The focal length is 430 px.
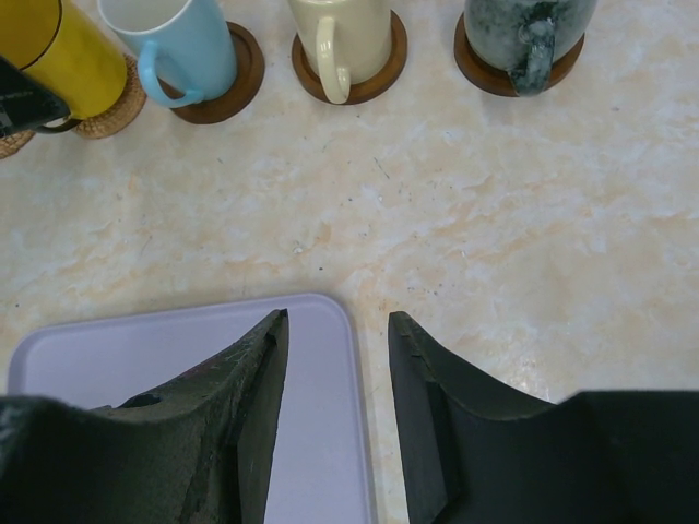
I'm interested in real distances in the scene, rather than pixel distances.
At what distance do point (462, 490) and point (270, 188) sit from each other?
350 millimetres

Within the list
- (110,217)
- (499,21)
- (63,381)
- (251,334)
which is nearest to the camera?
(251,334)

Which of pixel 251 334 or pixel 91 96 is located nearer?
pixel 251 334

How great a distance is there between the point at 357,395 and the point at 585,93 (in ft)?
1.046

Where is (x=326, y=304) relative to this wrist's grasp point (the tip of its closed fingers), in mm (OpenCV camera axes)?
(-15, 11, 203)

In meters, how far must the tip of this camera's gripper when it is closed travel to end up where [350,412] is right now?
0.204

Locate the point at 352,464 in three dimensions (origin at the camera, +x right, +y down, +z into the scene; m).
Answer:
(0.002, 0.150, 0.321)

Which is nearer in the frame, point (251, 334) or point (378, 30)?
point (251, 334)

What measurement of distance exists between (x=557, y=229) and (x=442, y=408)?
30.9cm

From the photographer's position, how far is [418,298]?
1.130 ft

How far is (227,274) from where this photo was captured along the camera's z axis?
1.228ft

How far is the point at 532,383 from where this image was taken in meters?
0.317

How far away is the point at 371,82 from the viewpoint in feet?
1.263

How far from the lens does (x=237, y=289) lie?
370 mm

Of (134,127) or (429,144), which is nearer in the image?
(429,144)

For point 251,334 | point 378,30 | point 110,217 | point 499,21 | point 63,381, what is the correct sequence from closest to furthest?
point 251,334
point 499,21
point 378,30
point 63,381
point 110,217

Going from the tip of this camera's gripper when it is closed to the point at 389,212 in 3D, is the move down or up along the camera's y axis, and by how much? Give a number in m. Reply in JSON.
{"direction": "up", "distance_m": 0.065}

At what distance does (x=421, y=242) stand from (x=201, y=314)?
19.6 centimetres

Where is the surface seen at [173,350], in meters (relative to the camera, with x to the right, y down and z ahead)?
(-0.150, 0.073, 0.363)

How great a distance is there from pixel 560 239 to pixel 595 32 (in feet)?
0.647

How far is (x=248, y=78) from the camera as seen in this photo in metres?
0.406

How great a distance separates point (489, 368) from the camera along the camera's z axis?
324 mm

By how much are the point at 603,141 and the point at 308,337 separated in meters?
0.293

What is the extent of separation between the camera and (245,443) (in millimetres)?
85

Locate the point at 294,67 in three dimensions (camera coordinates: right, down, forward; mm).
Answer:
(-52, -188, 402)

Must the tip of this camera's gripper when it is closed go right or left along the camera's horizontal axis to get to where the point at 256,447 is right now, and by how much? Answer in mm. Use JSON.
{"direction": "left", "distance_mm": 17}

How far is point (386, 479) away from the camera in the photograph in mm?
317
